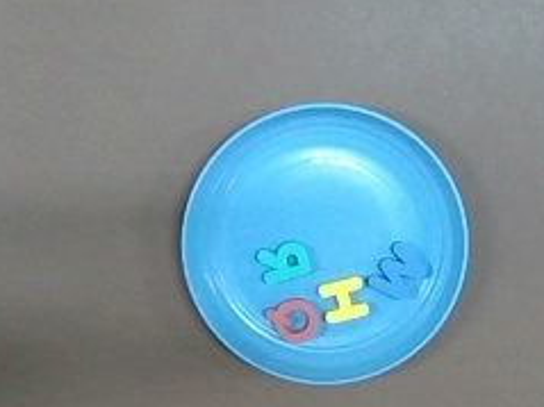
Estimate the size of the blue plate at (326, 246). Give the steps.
Actual size ≈ 20.0 cm
Edges: (180, 244), (470, 244)
Apparent size = 470 − 180 = 290 px
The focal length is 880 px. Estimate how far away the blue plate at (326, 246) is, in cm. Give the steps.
Depth = focal length × actual size ÷ apparent size = 880 × 20.0 ÷ 290 = 60.7 cm
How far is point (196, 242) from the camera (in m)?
0.613
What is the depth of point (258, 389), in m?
0.655
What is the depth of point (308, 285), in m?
0.630
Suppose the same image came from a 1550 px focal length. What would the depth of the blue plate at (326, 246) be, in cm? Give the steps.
Depth = focal length × actual size ÷ apparent size = 1550 × 20.0 ÷ 290 = 106.9 cm
